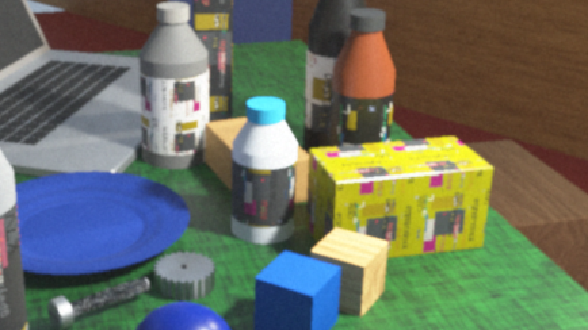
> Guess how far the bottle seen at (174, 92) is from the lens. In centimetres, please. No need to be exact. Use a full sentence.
The distance from the camera to the bottle seen at (174, 92) is 83 centimeters.
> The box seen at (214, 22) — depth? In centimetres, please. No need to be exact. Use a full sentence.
The distance from the camera to the box seen at (214, 22) is 91 centimeters.
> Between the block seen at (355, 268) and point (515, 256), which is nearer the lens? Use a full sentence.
Of point (515, 256) and the block seen at (355, 268), nearest the camera position is the block seen at (355, 268).
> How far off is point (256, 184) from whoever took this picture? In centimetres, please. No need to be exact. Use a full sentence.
Relative to the camera, point (256, 184) sits at a depth of 71 centimeters.
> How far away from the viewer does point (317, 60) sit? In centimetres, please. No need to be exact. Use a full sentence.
Relative to the camera, point (317, 60) sits at a depth of 83 centimeters.
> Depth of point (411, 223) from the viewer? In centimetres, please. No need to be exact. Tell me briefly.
Point (411, 223) has a depth from the camera of 71 centimeters.
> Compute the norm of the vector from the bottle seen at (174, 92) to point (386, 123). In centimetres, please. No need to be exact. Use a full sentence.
Going straight from the bottle seen at (174, 92) to point (386, 123) covers 20 centimeters.
